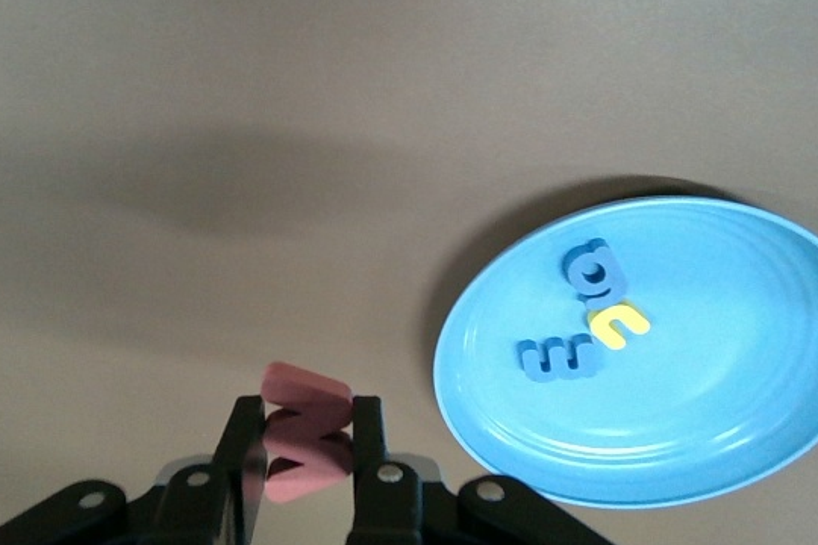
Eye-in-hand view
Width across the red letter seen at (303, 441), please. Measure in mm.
Around 20 mm.

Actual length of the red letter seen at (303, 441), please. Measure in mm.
Around 32 mm.

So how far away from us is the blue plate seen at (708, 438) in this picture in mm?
Around 317 mm.

